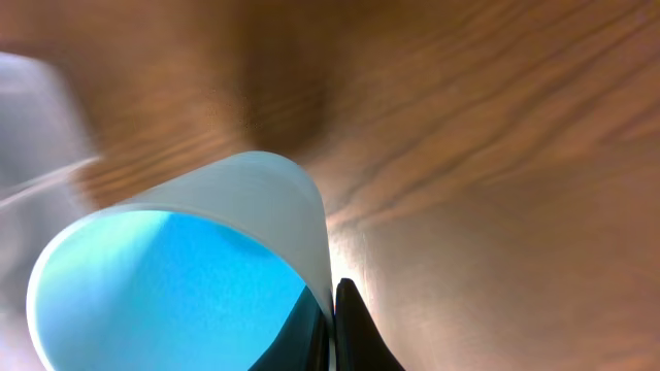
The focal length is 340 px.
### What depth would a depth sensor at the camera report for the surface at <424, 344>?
24 centimeters

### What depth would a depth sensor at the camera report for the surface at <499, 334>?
23 centimeters

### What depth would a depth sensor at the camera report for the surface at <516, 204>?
20 centimeters

